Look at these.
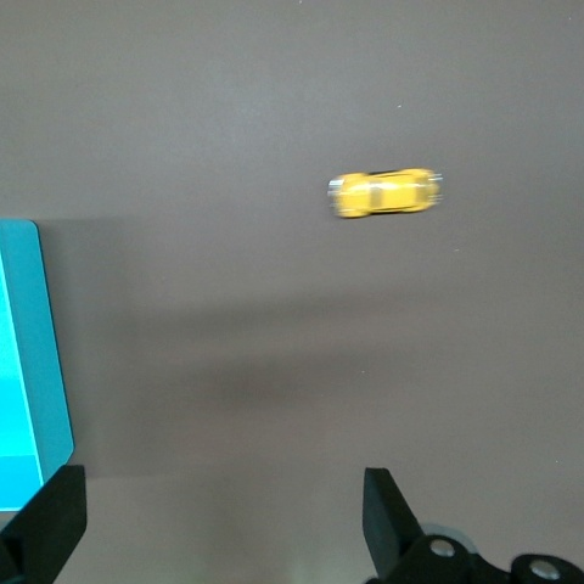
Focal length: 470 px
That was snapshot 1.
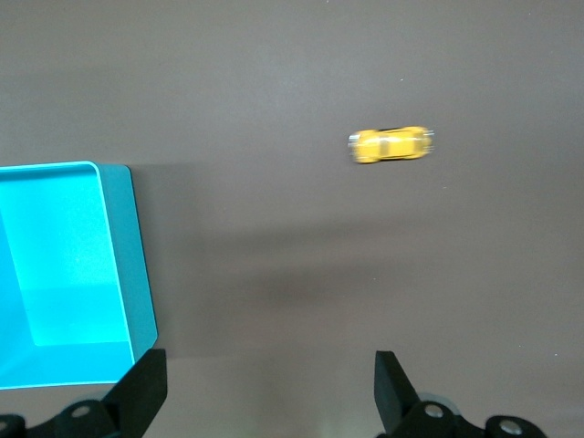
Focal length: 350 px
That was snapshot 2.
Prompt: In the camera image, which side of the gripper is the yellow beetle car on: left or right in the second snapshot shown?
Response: right

